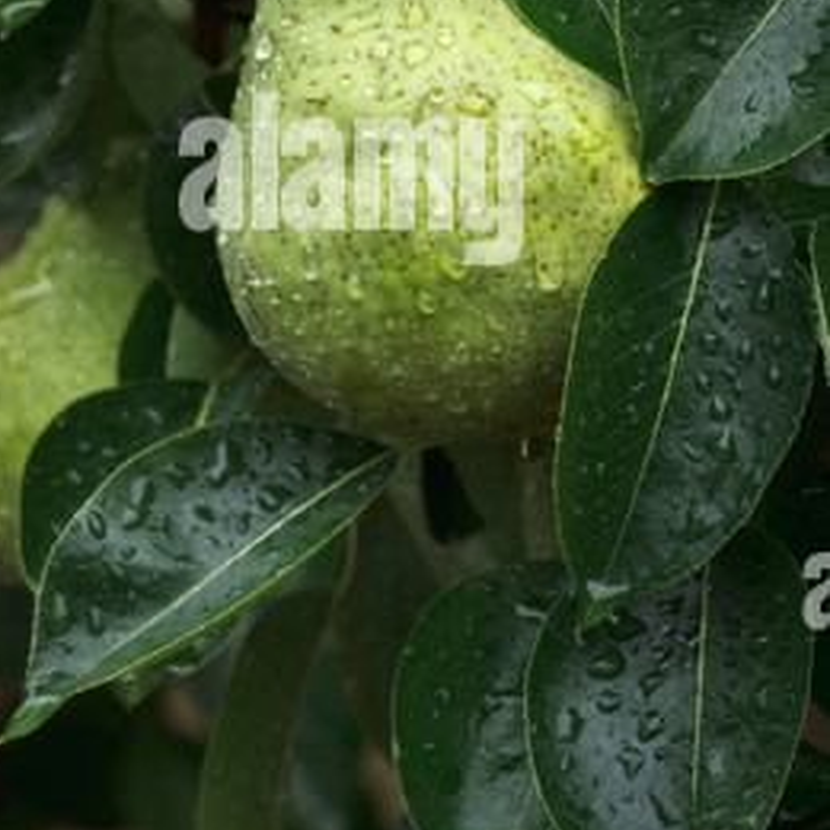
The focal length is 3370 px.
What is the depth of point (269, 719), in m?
0.694
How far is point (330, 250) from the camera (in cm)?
53.4
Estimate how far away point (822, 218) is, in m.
0.540
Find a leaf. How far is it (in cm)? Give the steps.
Position in the image: (678, 391)
Endpoints: (595, 620), (735, 189)
Size in the image = √((735 - 595)² + (620 - 189)²) = 453 px
Actual size ≈ 7.2 cm
Distance from the camera = focal length · actual size / size in the image = 3370 · 7.2 / 453 = 53.6 cm
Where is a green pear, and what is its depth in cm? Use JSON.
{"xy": [426, 276], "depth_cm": 53.3}
